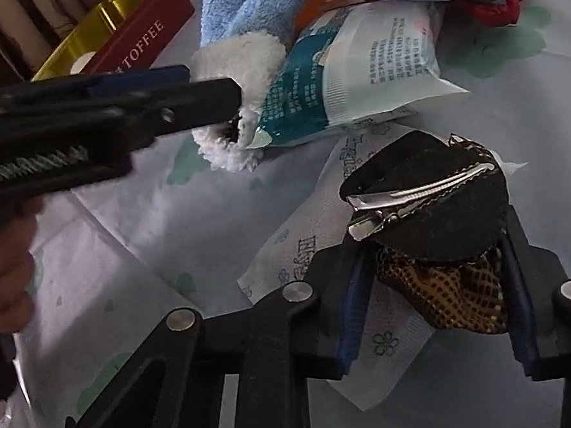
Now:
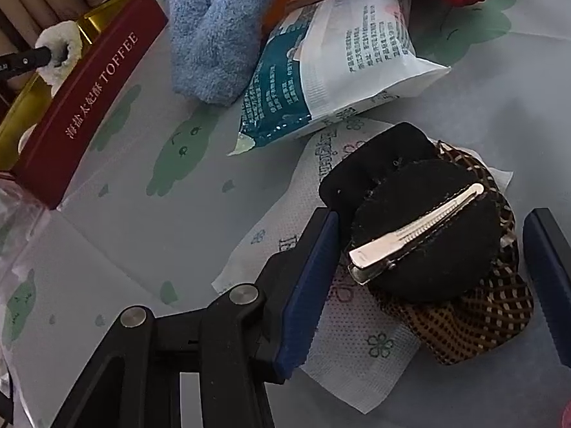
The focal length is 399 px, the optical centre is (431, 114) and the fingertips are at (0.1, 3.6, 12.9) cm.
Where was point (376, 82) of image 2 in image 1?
[395, 97]
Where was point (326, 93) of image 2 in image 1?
[345, 101]
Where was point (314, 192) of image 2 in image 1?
[336, 193]
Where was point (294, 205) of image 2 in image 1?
[318, 207]
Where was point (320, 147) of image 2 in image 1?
[344, 152]
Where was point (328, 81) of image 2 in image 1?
[349, 89]
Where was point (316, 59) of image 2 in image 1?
[340, 66]
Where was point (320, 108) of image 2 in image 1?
[338, 114]
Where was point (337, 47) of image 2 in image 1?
[362, 57]
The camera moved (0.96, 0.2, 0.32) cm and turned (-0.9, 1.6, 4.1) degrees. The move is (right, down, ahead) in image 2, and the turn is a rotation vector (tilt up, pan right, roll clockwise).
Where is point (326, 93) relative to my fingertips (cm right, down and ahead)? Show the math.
Same point in image 1: (345, 101)
Lens distortion: small
With the camera's turn undone = (345, 101) rotated by (0.9, -1.6, -4.1) degrees = (332, 101)
Disparity in y = 101 - 93 = 8 px, too small to triangulate
Estimated depth: about 14.7 cm
Right of the camera = (x - centre x) * depth / focal length = (326 - 431) * 14.7 / 399 = -3.9 cm
Down from the camera = (y - centre y) * depth / focal length = (93 - 114) * 14.7 / 399 = -0.8 cm
From the fingertips = (right, down, depth) - fingertips = (-3.9, -0.8, 14.7) - (0.1, 3.6, 12.9) = (-4.0, -4.4, 1.8) cm
Would the fingertips close on that exact spot? no
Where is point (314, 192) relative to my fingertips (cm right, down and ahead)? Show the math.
Same point in image 1: (336, 193)
Lens distortion: too large to triangulate
Estimated depth: about 14.3 cm
Right of the camera: about -4.4 cm
Down from the camera: about 2.9 cm
From the fingertips = (right, down, depth) - fingertips = (-4.4, 2.9, 14.3) - (0.1, 3.6, 12.9) = (-4.5, -0.7, 1.4) cm
Would the fingertips close on that exact spot? no
